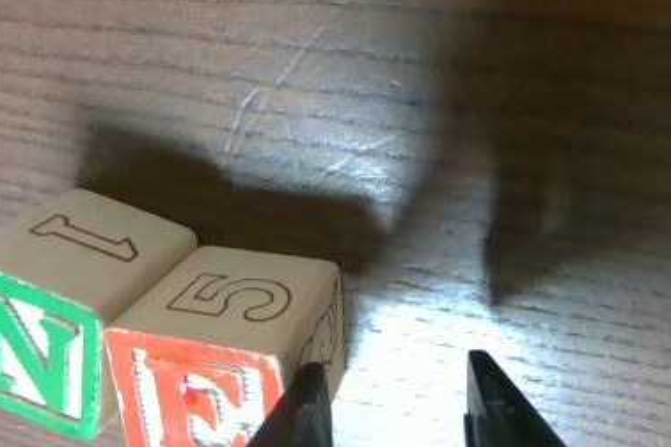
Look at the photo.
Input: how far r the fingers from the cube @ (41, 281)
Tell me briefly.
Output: Measured at the fingertips, my distance to the cube @ (41, 281) is 5.8 centimeters.
